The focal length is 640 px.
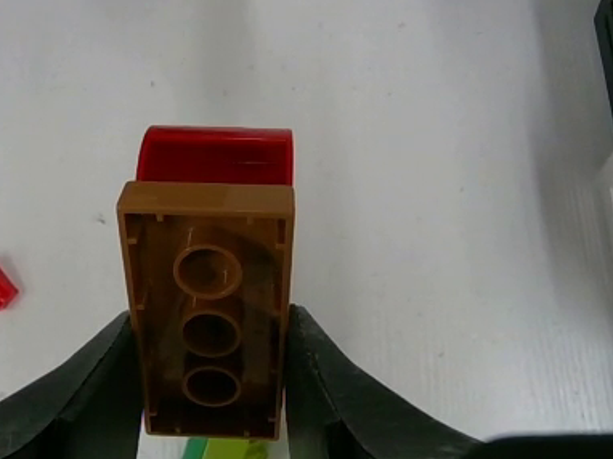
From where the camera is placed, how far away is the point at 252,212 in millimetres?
112

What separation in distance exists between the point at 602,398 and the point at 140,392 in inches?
9.22

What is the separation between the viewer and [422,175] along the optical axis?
1.081 ft

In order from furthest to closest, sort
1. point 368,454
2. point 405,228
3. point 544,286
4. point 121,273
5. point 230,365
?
1. point 121,273
2. point 405,228
3. point 544,286
4. point 230,365
5. point 368,454

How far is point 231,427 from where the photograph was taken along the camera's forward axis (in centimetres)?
14.2

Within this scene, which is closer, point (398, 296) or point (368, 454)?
point (368, 454)

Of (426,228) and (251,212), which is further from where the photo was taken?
(426,228)

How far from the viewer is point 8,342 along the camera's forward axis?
1.200 ft

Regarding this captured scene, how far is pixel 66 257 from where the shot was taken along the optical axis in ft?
1.207

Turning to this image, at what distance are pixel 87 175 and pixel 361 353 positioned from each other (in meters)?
0.195

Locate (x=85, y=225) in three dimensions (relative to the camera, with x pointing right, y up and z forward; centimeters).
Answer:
(-13.2, 0.2, 36.9)

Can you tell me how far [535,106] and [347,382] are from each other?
26.2cm

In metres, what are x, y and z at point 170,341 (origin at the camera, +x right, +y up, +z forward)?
(-0.029, -0.024, 0.132)

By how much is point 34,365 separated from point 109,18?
0.221m

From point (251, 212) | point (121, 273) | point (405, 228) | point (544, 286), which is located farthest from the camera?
point (121, 273)

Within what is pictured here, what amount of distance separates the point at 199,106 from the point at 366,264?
0.135 m

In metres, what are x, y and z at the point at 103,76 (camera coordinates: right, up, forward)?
(-0.127, 0.096, 0.388)

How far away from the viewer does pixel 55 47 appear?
1.319ft

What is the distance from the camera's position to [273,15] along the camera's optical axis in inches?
14.49

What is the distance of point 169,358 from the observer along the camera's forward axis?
0.135m

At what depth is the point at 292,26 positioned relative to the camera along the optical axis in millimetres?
364

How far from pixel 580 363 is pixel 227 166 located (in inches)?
8.88
